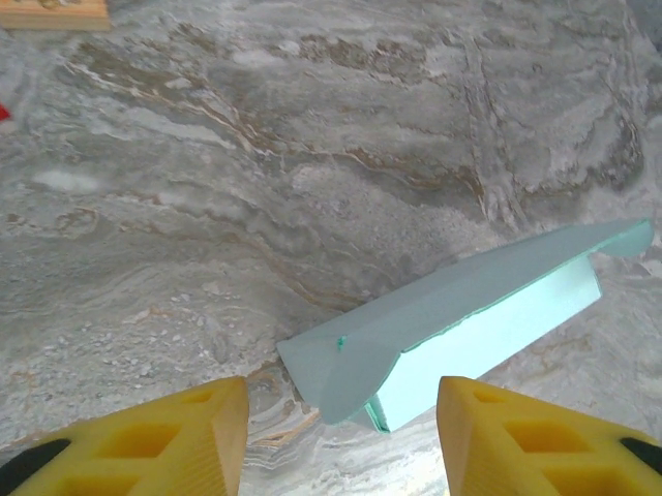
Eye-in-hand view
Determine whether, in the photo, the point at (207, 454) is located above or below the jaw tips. below
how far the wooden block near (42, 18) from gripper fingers about 0.30 m
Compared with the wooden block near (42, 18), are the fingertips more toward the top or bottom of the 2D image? bottom
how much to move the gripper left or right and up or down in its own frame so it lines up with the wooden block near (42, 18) left by 0.18 m / up by 0.09 m
